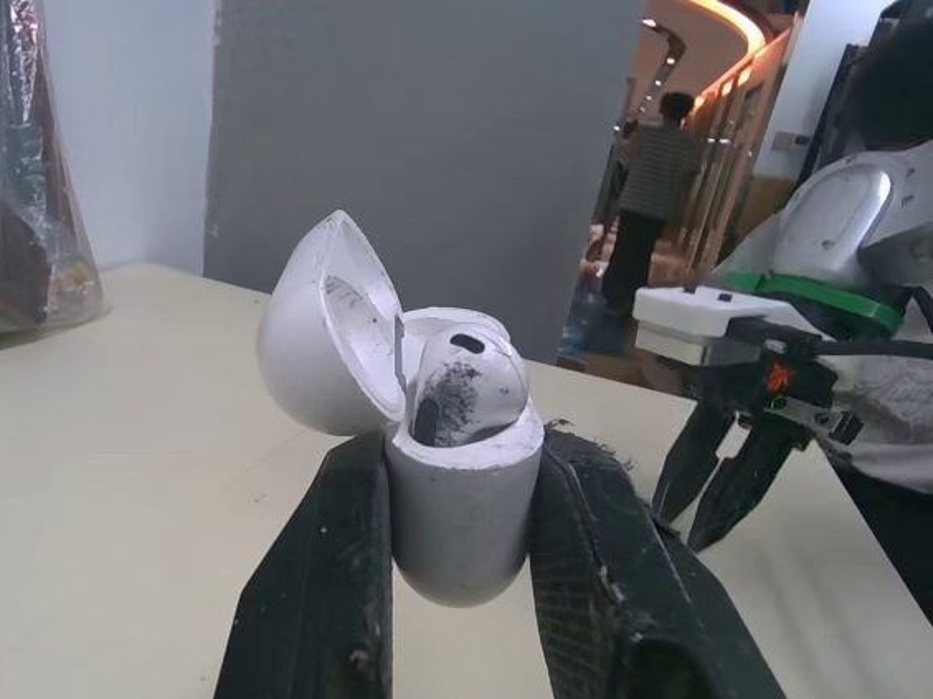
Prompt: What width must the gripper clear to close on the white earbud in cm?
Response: About 1.4 centimeters.

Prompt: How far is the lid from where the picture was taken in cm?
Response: About 7.8 centimeters.

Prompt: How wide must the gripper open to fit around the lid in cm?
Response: About 2.0 centimeters.

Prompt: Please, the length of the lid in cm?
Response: About 3.1 centimeters.

